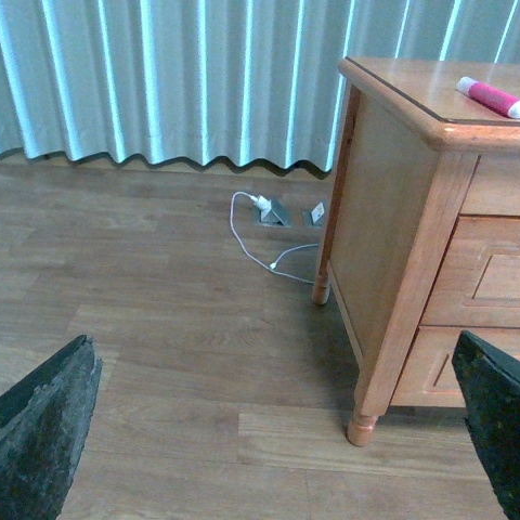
What lateral offset do the fingertips have to make up to be aligned with the wooden nightstand at x=449, y=237, in millimeters? A rough figure will do. Format: JSON Positive means right.
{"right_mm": 226}

Would moving the gripper 200 millimeters in its pointing direction leave it still before the pink marker at x=508, y=105? Format: JSON
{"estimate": true}

My fingers vs the pink marker at x=508, y=105: how far apart, left to right, in millimeters? A rough figure will do. Format: JSON Positive means right.
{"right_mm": 255}

Sideways distance, fingertips to the drawer at x=511, y=186, in millimeters? A rough figure will do. Format: JSON Count right as positive.
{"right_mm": 273}

Moving forward 140 millimeters along where it's aimed, does the hand stay short of the drawer at x=511, y=186? Format: JSON
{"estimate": true}

